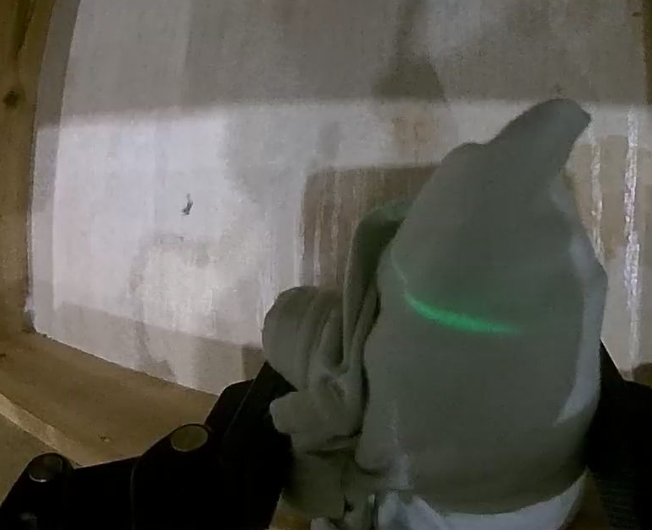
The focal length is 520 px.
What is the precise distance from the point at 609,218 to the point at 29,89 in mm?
296

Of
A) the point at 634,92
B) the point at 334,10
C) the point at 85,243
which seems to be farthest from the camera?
the point at 85,243

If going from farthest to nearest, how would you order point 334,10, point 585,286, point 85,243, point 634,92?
point 85,243 > point 334,10 > point 634,92 > point 585,286

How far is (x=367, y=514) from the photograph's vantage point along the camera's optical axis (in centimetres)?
9.3

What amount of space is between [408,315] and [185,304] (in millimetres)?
154

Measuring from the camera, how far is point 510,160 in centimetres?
7.8

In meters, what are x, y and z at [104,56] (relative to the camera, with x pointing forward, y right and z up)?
(0.233, -0.117, 0.099)

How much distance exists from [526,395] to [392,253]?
3.2 cm

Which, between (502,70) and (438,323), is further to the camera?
(502,70)

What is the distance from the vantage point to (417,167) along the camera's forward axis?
16.8 cm

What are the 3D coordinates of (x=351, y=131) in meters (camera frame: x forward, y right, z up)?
(0.177, 0.008, 0.046)

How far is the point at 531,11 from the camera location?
0.478 ft

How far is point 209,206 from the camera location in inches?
8.13

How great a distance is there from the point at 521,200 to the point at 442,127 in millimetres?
93

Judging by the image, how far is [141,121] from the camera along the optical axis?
22.2cm

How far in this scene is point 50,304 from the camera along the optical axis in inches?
10.42

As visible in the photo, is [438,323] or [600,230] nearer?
[438,323]

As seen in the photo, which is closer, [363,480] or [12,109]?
[363,480]

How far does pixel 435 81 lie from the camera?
0.534ft

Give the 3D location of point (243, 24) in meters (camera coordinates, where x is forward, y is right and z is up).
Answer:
(0.195, -0.037, 0.095)

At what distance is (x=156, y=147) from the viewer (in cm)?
21.8

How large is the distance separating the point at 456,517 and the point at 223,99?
0.173 m

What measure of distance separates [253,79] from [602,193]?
0.135m
